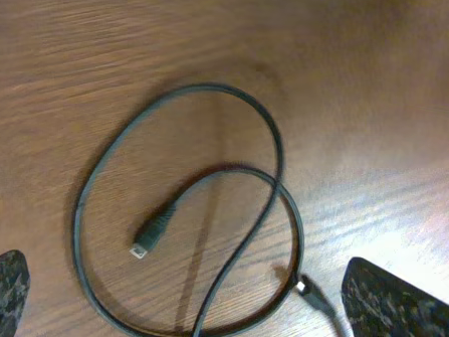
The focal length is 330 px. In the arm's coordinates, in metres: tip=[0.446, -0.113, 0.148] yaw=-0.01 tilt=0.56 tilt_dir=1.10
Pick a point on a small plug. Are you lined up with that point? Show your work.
Small plug: at (153, 229)
Spot straight below the gripper: (135, 208)
Gap right in the image: about 0.012 m
Gap up in the image: about -0.016 m
Image right, in the arm's axes = (cos(yaw), sin(yaw)) = (cos(-0.01), sin(-0.01)) = (1.000, -0.010)
Image up, in the arm's axes = (-sin(yaw), cos(yaw)) = (0.010, 1.000)
Move = gap right * image right + gap up * image up = 0.012 * (1.000, -0.010) + (-0.016) * (0.010, 1.000) = (0.012, -0.016) m
Target = tip + move = (0.446, -0.113) + (0.012, -0.016) = (0.458, -0.129) m
Length of the move = sqrt(0.012^2 + (-0.016)^2) = 0.02000 m
Lined up (within 0.02 m)? 0.02000 >= 0.02, so no
